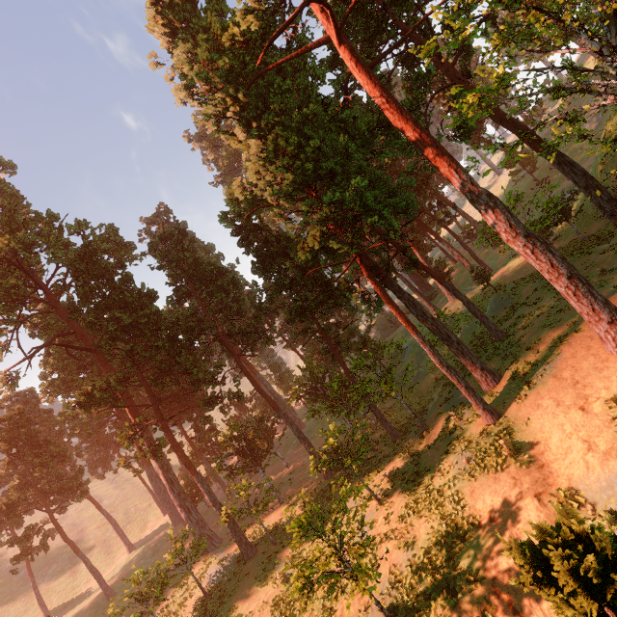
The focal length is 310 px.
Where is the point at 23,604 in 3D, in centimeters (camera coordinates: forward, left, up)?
(4644, 4288, -4462)

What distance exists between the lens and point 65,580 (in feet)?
158

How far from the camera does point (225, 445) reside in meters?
32.2

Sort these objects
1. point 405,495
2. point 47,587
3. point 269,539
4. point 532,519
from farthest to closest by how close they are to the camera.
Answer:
point 47,587
point 269,539
point 405,495
point 532,519

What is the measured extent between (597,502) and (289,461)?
3422 centimetres

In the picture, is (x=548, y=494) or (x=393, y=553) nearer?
(x=548, y=494)

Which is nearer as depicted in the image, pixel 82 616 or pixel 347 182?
pixel 347 182

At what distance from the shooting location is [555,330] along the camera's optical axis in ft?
59.8

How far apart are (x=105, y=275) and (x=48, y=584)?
55553mm

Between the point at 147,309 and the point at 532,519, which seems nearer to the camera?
the point at 532,519

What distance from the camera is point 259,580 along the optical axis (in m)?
20.3

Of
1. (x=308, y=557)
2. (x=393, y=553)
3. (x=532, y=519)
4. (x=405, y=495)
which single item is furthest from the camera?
(x=308, y=557)

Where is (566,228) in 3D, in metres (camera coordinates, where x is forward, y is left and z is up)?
(32.91, -27.51, 8.59)

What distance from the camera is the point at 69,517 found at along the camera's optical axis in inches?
2581

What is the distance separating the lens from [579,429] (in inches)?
473

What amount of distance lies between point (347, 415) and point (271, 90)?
2342 cm

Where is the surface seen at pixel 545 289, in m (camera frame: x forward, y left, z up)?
(24.17, -18.54, 1.47)

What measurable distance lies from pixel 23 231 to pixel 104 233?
7554mm

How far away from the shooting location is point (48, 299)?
1291 inches

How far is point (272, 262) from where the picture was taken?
2734 cm

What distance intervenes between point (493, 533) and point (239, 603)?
17264mm

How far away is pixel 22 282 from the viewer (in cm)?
3309

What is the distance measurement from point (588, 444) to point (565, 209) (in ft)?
78.8
